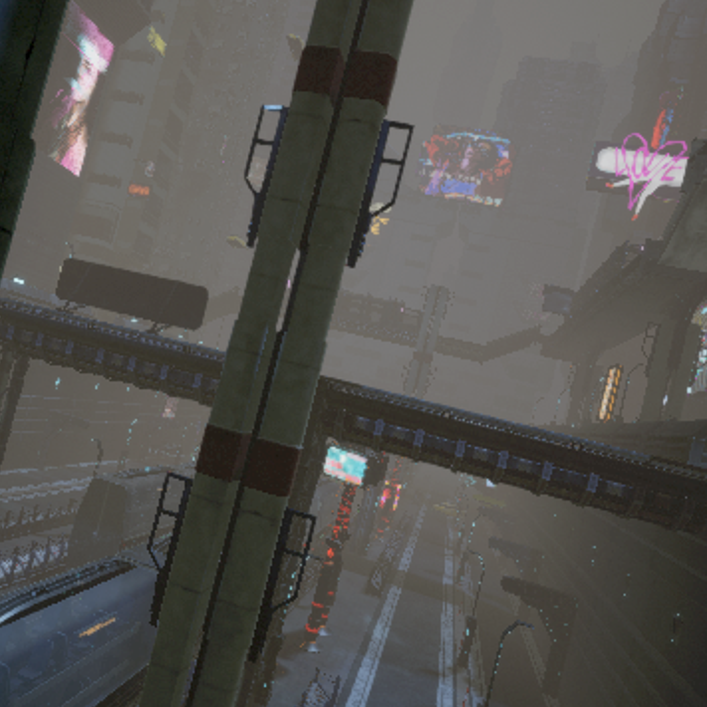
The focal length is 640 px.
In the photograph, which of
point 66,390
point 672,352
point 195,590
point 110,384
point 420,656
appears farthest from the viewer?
point 110,384

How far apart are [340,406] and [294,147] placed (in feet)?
31.5

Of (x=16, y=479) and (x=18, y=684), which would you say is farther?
(x=16, y=479)

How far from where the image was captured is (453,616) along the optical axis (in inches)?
1601

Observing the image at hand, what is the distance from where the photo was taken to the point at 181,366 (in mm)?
22690

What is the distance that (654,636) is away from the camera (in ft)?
72.6

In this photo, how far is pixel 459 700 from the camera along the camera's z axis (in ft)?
92.2

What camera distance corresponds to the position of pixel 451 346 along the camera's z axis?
7550cm

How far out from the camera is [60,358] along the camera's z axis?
76.9 ft

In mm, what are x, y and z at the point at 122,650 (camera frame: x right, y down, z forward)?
(-7502, 9564, 19642)

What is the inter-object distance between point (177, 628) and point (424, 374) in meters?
61.8

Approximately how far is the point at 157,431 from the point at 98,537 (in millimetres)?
38344

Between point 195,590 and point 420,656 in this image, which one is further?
point 420,656

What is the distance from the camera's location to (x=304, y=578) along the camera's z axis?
125ft

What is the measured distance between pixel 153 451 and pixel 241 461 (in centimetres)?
5769

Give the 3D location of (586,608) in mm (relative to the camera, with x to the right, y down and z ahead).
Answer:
(10630, 11880, 30288)

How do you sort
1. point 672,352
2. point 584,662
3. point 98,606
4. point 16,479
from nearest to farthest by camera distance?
point 98,606
point 584,662
point 672,352
point 16,479

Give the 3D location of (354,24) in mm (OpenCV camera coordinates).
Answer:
(-62, -7830, 15405)

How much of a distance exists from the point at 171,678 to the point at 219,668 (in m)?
1.15

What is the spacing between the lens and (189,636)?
540 inches

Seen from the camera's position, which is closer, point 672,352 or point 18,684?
point 18,684

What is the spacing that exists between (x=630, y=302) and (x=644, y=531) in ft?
83.9

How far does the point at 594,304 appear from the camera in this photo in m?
52.8
